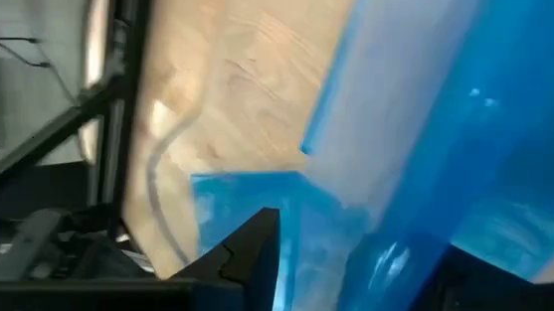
From the viewpoint of this photo, point <496, 178> is 0.150 m away.
For point <150, 157> versus point <366, 115>, closer to the camera is point <366, 115>.
From the lens, point <416, 187> is about 0.178 m away.
